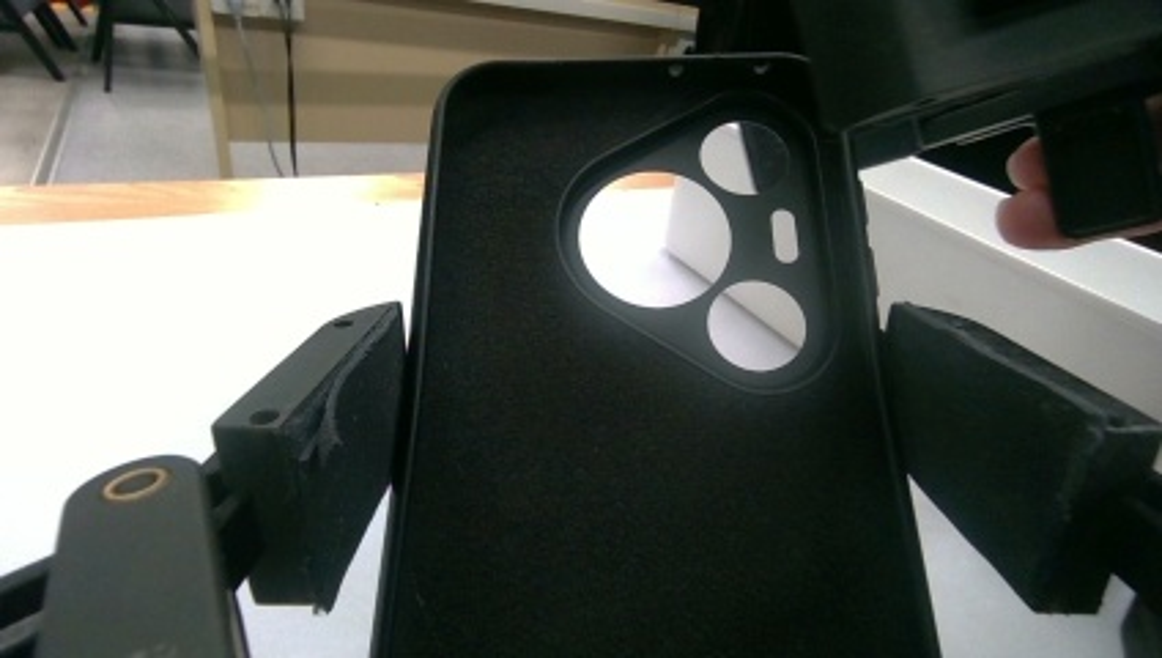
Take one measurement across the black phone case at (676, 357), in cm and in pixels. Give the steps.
Real size ~ 6.9 cm
Endpoints: (409, 357), (875, 357)
Size in pixels = 875 - 409 = 466 px
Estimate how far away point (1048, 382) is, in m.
0.061
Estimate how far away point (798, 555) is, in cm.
7.9
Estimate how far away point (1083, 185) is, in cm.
13.2
